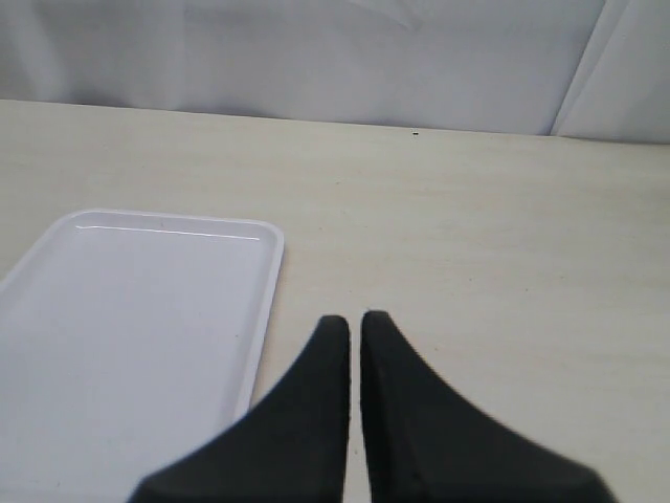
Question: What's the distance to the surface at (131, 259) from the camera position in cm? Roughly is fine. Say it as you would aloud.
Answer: forty-three centimetres

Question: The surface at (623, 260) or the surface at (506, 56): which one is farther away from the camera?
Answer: the surface at (506, 56)

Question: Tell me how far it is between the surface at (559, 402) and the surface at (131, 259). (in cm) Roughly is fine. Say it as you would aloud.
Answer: thirty-four centimetres

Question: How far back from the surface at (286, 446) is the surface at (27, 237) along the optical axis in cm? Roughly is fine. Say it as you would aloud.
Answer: thirty-eight centimetres

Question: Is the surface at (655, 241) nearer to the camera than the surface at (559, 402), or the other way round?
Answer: the surface at (559, 402)

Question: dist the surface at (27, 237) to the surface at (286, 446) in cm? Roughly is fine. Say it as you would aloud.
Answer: forty-six centimetres

